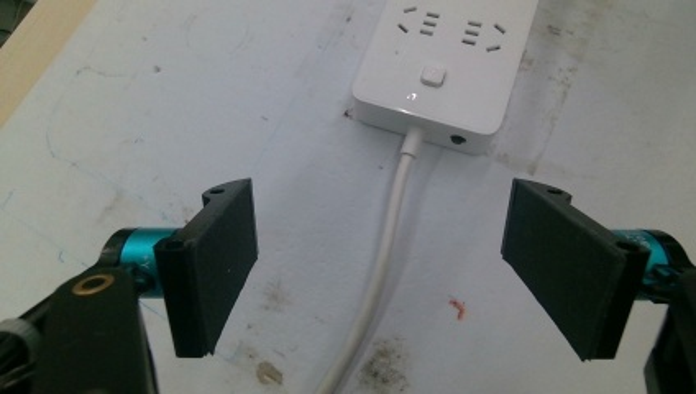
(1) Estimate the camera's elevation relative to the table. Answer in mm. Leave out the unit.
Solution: 204
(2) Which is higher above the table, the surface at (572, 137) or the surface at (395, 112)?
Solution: surface at (395, 112)
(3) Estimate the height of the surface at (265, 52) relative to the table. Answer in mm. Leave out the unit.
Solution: 0
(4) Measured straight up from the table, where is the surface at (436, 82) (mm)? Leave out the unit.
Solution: 32
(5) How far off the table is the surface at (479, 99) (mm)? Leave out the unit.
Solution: 29
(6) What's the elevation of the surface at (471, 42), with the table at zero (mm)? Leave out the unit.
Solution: 29
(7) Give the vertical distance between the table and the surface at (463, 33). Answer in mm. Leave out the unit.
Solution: 29
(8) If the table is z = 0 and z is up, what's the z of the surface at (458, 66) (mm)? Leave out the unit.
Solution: 29
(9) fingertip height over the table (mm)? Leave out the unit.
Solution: 95
